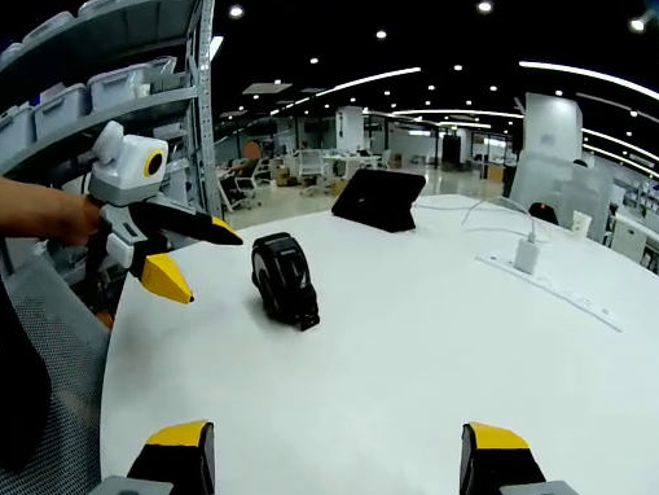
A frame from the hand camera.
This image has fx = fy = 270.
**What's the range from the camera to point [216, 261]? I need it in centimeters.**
~48.3 cm

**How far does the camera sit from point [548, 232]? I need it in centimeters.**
~61.0 cm

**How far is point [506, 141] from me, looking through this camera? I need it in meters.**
~4.497 m

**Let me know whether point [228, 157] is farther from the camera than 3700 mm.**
Yep

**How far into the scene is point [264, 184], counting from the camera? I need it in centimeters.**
~548.2 cm

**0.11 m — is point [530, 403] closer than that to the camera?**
Nope

